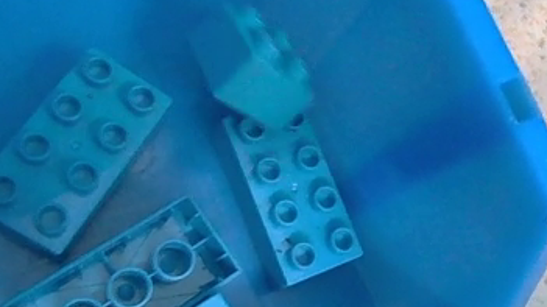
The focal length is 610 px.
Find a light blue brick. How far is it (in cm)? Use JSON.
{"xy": [253, 69], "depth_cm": 19.0}
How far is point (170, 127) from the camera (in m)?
0.225
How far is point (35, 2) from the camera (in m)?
0.215
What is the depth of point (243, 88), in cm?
19.5
